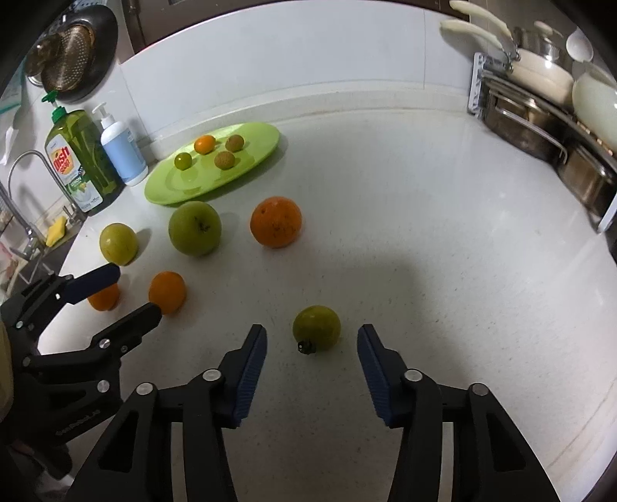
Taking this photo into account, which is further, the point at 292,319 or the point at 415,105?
the point at 415,105

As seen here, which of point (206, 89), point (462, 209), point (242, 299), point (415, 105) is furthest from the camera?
point (415, 105)

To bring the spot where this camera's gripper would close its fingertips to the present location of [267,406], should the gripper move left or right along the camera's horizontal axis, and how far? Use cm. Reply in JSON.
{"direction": "left", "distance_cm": 2.8}

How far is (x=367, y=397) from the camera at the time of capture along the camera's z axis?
4.85 inches

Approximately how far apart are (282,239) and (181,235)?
86mm

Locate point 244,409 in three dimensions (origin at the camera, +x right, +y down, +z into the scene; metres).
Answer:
(-0.024, 0.050, 0.070)

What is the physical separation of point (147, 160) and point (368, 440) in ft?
1.877

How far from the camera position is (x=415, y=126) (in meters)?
0.332

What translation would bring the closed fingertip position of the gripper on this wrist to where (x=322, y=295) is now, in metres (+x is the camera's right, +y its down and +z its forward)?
(0.006, -0.016, 0.039)

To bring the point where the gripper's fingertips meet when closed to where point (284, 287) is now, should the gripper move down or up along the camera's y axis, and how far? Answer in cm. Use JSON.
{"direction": "up", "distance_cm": 2.0}

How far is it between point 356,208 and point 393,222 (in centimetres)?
3.8

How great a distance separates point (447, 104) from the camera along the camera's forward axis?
37.6cm

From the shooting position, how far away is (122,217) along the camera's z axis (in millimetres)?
285

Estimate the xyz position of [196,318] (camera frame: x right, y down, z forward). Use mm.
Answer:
(-91, 41, 168)

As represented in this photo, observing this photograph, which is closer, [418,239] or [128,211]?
[418,239]

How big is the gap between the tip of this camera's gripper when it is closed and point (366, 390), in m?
0.050

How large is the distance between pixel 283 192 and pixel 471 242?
0.642ft

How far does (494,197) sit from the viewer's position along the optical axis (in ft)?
0.688

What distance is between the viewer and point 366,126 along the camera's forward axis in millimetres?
336

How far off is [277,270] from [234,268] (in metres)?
0.038

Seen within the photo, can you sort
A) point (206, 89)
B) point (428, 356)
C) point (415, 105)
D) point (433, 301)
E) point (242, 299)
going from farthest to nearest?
point (415, 105) → point (206, 89) → point (242, 299) → point (433, 301) → point (428, 356)

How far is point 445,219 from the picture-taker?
0.647 feet

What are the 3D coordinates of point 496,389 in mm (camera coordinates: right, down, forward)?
(124, 82, 106)

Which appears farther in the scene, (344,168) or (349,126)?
(349,126)

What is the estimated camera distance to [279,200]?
18.0 cm

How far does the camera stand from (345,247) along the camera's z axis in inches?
7.53

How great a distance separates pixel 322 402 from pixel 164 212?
0.940 ft
